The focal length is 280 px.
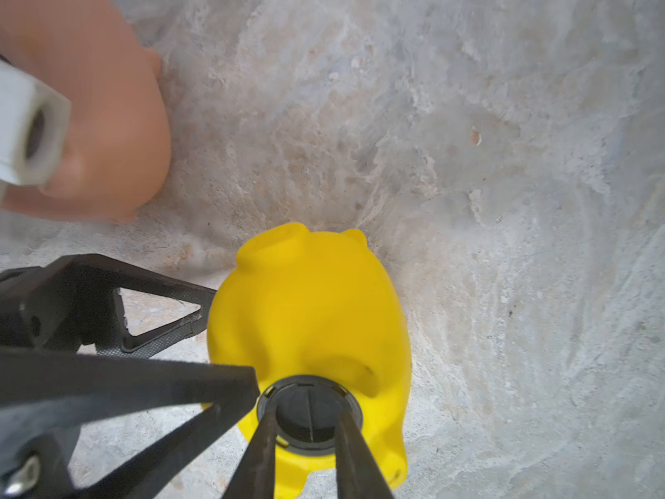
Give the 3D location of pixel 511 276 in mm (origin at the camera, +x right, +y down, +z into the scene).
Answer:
(125, 18, 211)

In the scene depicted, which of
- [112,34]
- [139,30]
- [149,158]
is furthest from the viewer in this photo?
[139,30]

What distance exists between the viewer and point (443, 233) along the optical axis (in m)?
0.21

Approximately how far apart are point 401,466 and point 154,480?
9.4 centimetres

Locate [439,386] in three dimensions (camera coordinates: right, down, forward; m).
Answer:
(0.079, 0.096, 0.214)

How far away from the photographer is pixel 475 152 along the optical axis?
8.14 inches

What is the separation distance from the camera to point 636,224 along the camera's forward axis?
211mm

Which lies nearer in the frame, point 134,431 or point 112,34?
point 112,34

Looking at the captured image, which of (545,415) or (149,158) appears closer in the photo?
(149,158)

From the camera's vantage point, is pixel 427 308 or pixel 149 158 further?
pixel 427 308

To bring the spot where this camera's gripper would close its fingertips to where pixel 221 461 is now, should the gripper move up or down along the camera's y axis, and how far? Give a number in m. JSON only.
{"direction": "down", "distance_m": 0.110}

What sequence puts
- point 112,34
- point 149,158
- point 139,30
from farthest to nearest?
point 139,30
point 149,158
point 112,34

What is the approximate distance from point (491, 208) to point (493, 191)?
0.42 inches

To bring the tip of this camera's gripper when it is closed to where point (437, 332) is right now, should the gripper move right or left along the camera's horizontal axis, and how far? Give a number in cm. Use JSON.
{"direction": "right", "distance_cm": 8.5}

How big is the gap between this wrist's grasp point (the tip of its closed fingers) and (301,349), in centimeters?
2.8

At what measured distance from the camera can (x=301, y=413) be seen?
0.376 feet

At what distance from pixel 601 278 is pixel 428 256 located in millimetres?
117

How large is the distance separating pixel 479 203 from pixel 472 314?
0.07m

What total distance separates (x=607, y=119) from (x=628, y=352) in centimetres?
14.9

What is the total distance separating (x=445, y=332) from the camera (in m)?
0.21

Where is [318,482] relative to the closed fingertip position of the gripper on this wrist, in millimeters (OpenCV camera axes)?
(-3, 120, 126)

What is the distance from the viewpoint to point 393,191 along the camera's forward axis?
0.681ft

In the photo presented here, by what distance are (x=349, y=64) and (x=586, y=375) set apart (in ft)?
0.87

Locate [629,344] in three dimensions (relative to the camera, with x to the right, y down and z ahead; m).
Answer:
(0.206, 0.062, 0.214)

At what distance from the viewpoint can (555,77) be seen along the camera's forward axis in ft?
0.67

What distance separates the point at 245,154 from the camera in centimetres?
20.5

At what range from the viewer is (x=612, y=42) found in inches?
8.07
